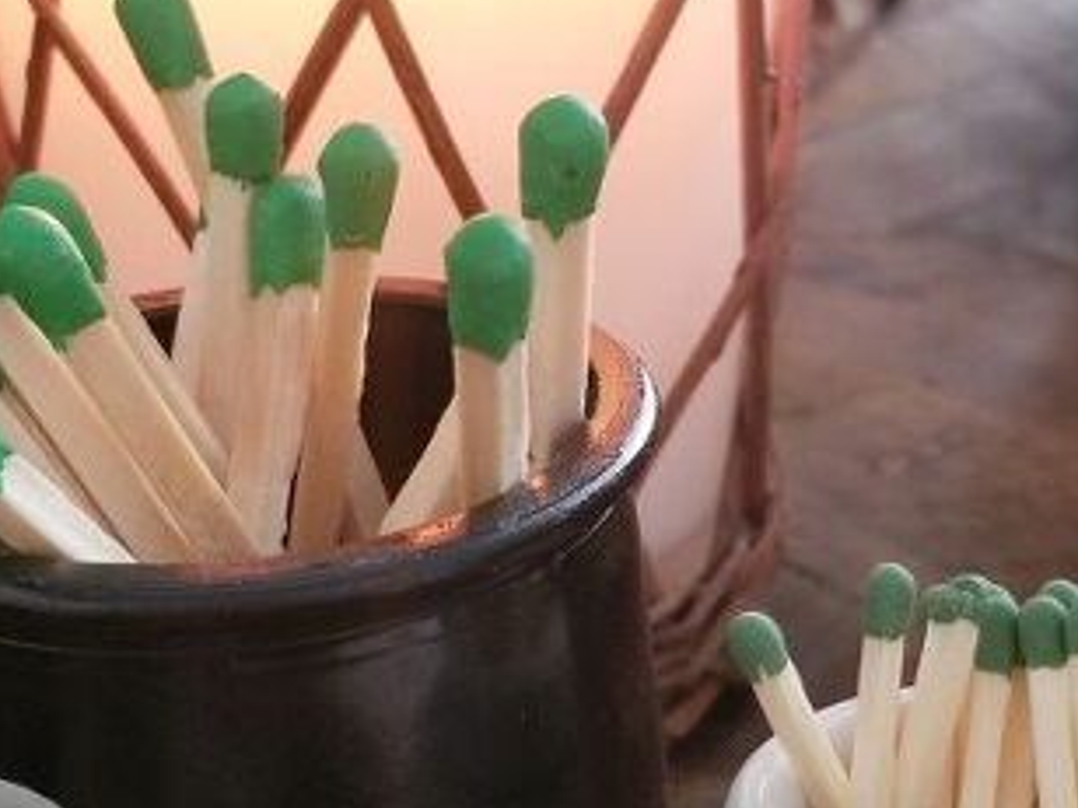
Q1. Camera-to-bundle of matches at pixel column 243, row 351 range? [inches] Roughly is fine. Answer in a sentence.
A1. I'd say 13 inches.

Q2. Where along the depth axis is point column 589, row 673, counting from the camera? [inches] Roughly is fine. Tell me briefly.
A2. 13 inches.

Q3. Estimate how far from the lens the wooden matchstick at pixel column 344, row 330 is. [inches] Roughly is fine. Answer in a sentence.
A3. I'd estimate 13 inches.

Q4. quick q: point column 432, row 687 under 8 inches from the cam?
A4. no

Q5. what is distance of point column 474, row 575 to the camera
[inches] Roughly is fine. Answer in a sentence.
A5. It's roughly 12 inches from the lens.

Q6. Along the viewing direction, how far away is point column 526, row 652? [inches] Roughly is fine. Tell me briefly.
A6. Estimated at 13 inches.

